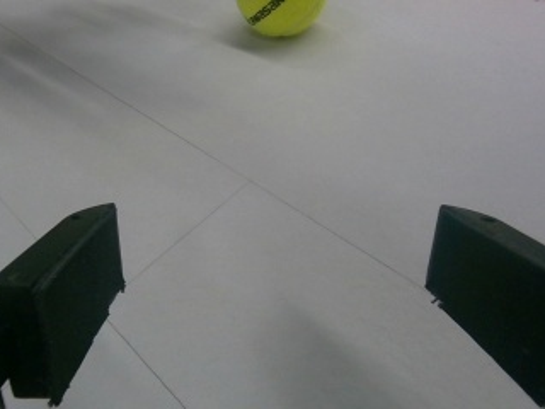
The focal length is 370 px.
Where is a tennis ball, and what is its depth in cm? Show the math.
Position in the image: (278, 17)
Endpoints: (246, 18), (315, 18)
Size in the image = 315 - 246 = 69 px
True size ~ 4.9 cm
Distance from the camera = focal length * true size / size in the image = 370 * 4.9 / 69 = 26.3 cm
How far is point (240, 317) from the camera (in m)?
0.14
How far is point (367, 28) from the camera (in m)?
0.28
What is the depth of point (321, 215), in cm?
17.4
